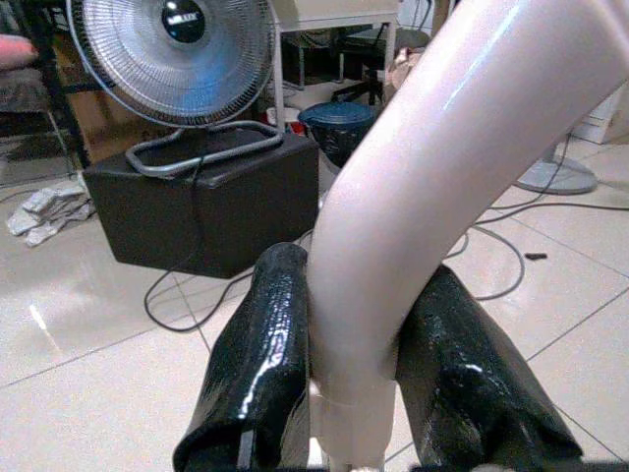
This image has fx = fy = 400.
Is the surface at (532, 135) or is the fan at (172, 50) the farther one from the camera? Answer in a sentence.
The farther one is the fan at (172, 50).

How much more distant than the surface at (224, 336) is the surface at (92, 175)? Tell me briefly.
By about 867 mm.

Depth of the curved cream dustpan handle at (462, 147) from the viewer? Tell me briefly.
Roughly 58 mm from the viewpoint.

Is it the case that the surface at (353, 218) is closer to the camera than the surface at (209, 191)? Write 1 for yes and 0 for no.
1

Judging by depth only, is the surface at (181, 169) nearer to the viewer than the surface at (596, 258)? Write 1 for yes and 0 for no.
1

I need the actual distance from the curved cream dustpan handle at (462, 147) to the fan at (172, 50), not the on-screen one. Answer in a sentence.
They're about 926 mm apart.

